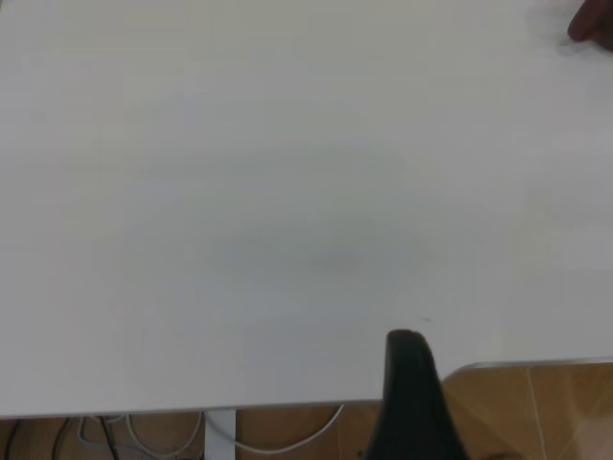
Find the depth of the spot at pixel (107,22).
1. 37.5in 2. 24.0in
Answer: 2. 24.0in
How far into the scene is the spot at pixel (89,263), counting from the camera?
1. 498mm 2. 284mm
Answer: 1. 498mm
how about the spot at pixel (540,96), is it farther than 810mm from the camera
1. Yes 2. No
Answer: 2. No
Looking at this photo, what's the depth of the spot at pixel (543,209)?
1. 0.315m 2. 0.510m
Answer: 2. 0.510m
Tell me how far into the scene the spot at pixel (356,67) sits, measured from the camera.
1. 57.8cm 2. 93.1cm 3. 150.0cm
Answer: 1. 57.8cm
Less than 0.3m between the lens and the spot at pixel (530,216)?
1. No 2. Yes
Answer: 1. No
